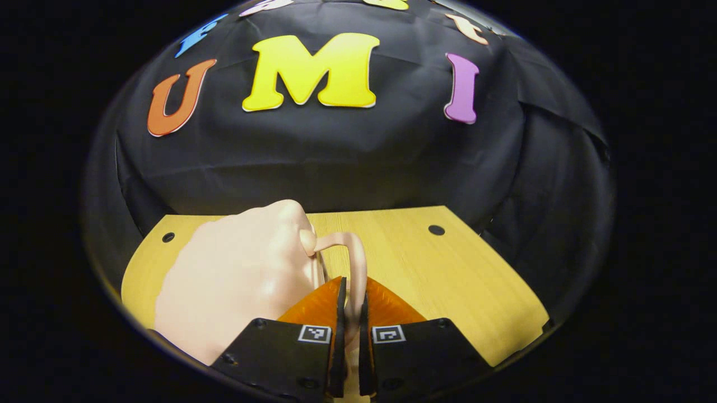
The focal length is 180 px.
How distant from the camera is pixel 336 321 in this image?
0.243 feet

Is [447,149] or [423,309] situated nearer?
[423,309]

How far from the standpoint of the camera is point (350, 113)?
37.5 centimetres

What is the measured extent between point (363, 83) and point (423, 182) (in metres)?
0.38

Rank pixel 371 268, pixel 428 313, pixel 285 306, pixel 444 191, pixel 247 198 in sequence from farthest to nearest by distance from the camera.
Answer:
1. pixel 444 191
2. pixel 247 198
3. pixel 371 268
4. pixel 428 313
5. pixel 285 306

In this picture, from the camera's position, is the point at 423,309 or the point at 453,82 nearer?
the point at 423,309

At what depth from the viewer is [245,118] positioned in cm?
32.0

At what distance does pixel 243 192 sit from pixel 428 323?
511 mm

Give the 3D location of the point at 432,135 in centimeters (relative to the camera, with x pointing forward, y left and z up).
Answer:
(44.4, -21.4, 22.3)

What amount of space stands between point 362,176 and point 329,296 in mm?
404

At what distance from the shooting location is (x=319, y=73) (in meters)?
0.30

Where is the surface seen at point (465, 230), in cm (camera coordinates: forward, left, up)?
(45.6, -32.1, -9.1)

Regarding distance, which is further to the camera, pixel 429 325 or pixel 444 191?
pixel 444 191

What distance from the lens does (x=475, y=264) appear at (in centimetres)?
33.1

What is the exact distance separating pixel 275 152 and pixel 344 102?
21.4 centimetres

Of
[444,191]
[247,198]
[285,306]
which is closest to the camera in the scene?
[285,306]

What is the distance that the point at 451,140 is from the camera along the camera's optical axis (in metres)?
0.47

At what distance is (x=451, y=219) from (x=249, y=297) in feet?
1.84

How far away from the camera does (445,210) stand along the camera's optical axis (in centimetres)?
55.6

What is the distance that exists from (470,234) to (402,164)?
0.31 m

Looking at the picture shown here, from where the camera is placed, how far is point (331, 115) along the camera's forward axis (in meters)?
0.37

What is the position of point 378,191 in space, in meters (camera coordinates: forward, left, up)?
(0.516, -0.062, 0.039)

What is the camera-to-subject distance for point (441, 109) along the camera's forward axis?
0.40 metres
